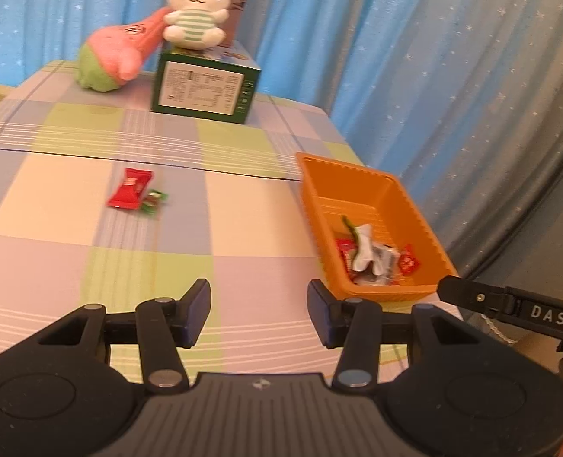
Prompt: Which has more distance from the camera: the tiny green-and-red wrapped sweet at [152, 200] or point [47, 222]?
Response: The tiny green-and-red wrapped sweet at [152, 200] is the more distant one.

Prompt: How far apart are the pastel checked cloth at [52, 211] and the tiny green-and-red wrapped sweet at [152, 200] in real space, point to point?
Response: Somewhere around 13.9 cm.

Prompt: Of point [316, 366] and the striped shirt at [195, 16], which has the smaller depth?
Response: Point [316, 366] sits closer.

Prompt: Which is farther from the spot the photo was taken from, the white label at [206, 93] or the pastel checked cloth at [52, 211]?
Response: The white label is further away.

